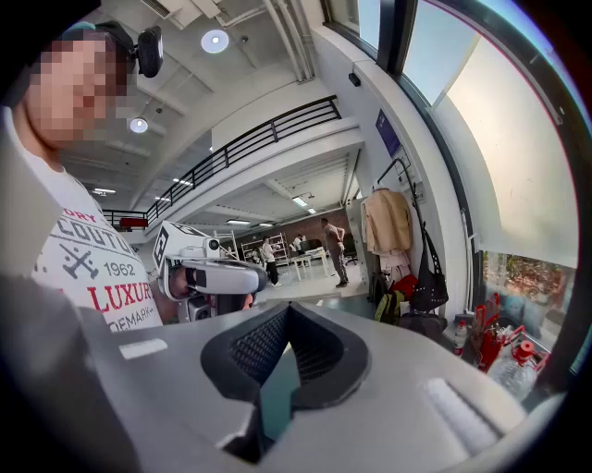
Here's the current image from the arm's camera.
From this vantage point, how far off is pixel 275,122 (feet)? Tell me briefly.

Its depth is about 8.5 feet.

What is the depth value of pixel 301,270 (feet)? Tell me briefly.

19.7 feet from the camera.

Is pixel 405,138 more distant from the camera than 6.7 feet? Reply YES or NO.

NO.

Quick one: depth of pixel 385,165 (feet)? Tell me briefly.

Depth: 4.9 feet.

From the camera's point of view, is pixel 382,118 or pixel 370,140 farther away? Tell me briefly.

Probably pixel 370,140.

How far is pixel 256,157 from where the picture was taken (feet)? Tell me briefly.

Estimated at 8.2 feet.

